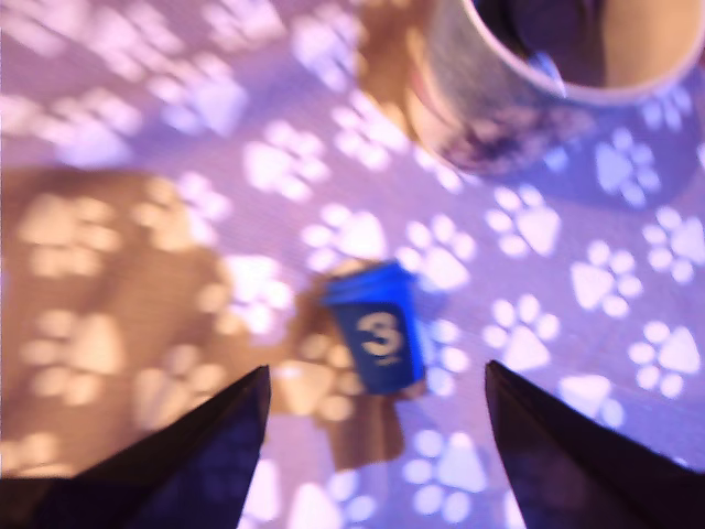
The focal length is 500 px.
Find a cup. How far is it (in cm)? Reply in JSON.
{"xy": [370, 302], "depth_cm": 16.9}
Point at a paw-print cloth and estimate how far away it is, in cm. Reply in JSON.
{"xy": [155, 283], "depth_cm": 19.0}
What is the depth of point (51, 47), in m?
0.201
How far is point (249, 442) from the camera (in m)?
0.111
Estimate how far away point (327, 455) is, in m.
0.186
